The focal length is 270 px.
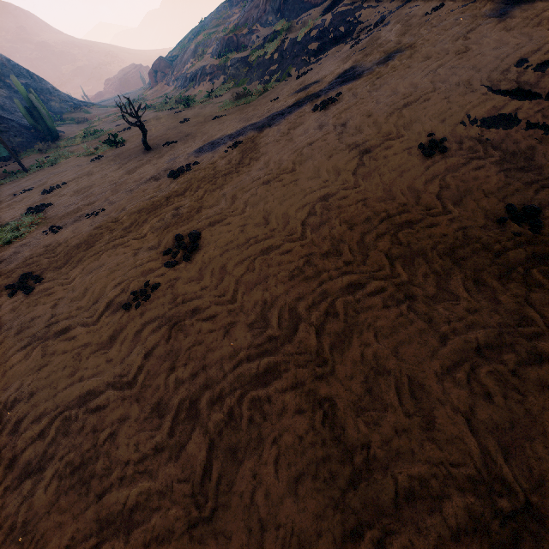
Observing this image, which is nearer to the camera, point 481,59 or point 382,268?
point 382,268

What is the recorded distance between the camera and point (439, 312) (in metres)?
2.70

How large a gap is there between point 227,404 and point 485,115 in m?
5.93

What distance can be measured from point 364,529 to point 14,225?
32.1 feet

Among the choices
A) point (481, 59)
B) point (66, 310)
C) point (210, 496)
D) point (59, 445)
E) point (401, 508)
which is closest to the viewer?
point (401, 508)

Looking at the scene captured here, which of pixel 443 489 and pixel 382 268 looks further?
pixel 382 268

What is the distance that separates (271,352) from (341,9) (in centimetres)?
1733

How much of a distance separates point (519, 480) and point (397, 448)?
0.69 m

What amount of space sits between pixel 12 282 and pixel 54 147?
56.8ft

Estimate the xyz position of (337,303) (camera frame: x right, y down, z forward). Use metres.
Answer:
(0.71, 0.32, 3.07)

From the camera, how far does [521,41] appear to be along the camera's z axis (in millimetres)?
5117

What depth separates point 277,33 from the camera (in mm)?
17766

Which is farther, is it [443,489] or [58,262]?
[58,262]

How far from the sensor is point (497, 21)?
5.88 m

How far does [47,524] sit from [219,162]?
6.94 m

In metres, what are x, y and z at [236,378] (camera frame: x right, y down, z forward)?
(-0.37, 1.02, 2.68)

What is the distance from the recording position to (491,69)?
5.03 m

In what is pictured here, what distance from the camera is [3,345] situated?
3.83 metres

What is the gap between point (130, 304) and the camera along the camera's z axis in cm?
388

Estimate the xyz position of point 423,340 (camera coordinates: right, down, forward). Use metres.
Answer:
(1.37, 0.61, 2.53)

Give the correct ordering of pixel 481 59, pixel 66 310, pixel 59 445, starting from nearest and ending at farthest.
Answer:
pixel 59 445
pixel 66 310
pixel 481 59

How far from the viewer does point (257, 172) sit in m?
5.78

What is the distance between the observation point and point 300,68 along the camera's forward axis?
13.4m
